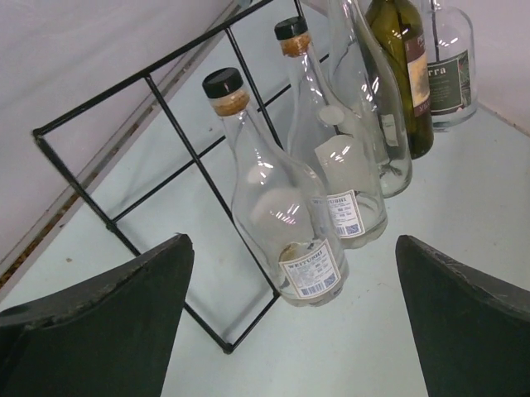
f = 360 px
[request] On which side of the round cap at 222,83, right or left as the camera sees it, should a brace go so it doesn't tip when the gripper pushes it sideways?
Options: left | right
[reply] left
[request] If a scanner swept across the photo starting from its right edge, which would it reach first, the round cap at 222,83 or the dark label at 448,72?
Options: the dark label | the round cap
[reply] the dark label
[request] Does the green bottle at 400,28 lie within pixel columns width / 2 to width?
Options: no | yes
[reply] yes
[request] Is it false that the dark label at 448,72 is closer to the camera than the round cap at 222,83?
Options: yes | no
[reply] yes
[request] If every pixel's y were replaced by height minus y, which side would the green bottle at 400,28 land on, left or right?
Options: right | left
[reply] right
